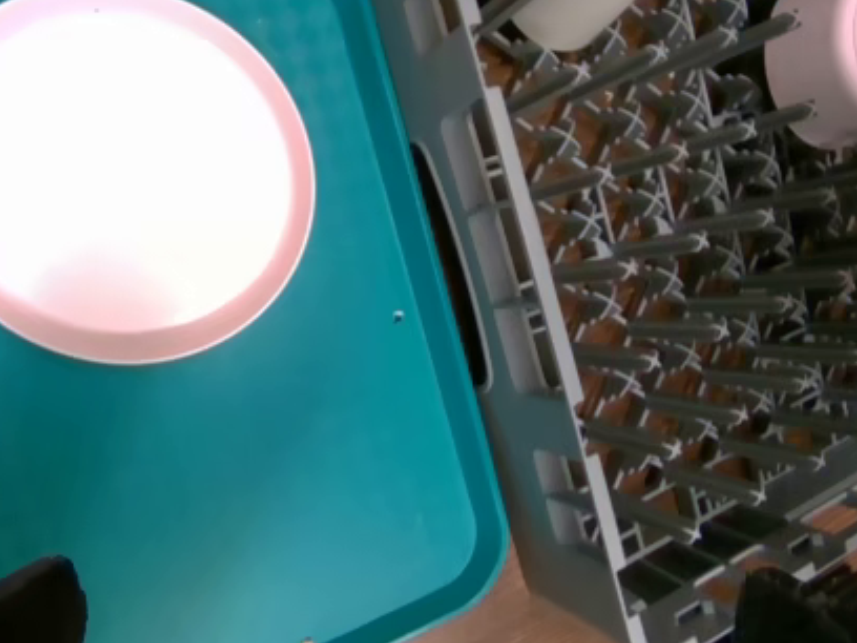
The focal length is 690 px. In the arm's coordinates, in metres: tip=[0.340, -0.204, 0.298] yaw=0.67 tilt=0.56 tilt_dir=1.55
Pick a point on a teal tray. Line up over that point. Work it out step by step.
Teal tray: at (253, 480)
Going straight down, the gripper lands at: (204, 392)
Offset right in the image ~ 0.026 m
Offset up in the image ~ -0.050 m
Image right, in the arm's axes = (cos(yaw), sin(yaw)) = (cos(0.67), sin(0.67)) = (0.784, 0.621)
Image up, in the arm's axes = (-sin(yaw), cos(yaw)) = (-0.621, 0.784)
Move = offset right * image right + offset up * image up = 0.026 * (0.784, 0.621) + (-0.050) * (-0.621, 0.784) = (0.051, -0.023) m
New position = tip + move = (0.340, -0.204) + (0.051, -0.023) = (0.391, -0.227) m
Distance to move = sqrt(0.051**2 + (-0.023)**2) = 0.056 m
Lined up to begin with (within 0.02 m)? 0.056 >= 0.02, so no
